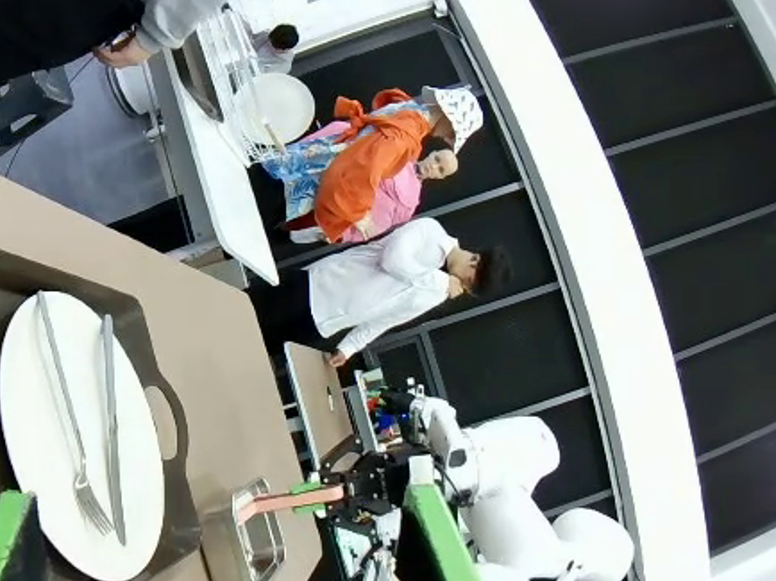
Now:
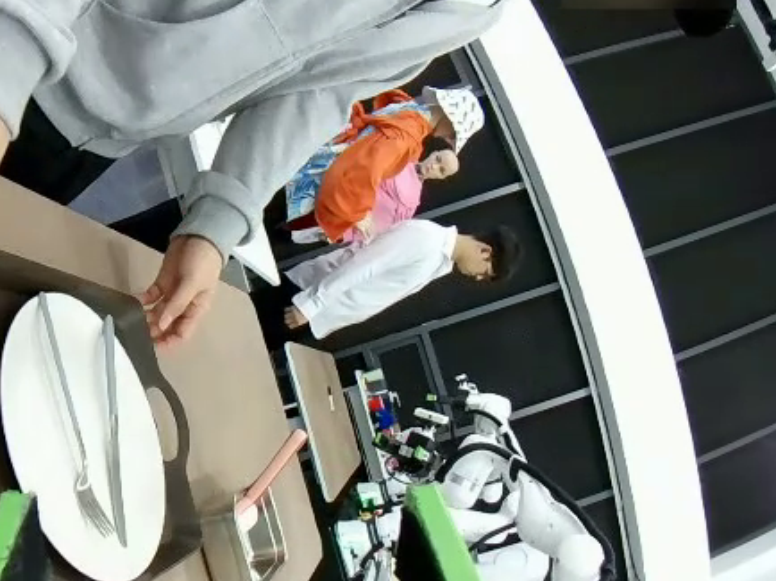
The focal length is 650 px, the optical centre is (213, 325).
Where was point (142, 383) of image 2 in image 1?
[140, 382]
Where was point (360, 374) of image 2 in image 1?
[359, 374]
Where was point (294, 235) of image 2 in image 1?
[293, 235]
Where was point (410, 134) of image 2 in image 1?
[409, 134]
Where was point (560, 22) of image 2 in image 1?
[559, 22]
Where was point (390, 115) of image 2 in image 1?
[389, 115]
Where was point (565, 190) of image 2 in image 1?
[565, 190]
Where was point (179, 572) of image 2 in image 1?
[178, 571]
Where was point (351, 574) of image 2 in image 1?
[350, 574]
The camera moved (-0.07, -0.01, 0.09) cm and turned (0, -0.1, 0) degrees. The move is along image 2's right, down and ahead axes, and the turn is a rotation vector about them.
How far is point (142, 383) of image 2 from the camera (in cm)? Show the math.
In image 1: (140, 382)
Lens distortion: small
Corrected for the turn = (140, 382) rotated by (0, 0.1, 0) degrees = (141, 382)
Parallax in x = 141 - 142 = -1 px, too small to triangulate
Estimated depth ≈ 69.4 cm
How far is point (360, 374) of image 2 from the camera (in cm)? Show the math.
In image 1: (359, 374)
Lens distortion: small
Corrected for the turn = (359, 374) rotated by (0, 0.1, 0) degrees = (360, 374)
Parallax in x = 360 - 360 = 0 px, too small to triangulate
Estimated depth ≈ 442.0 cm
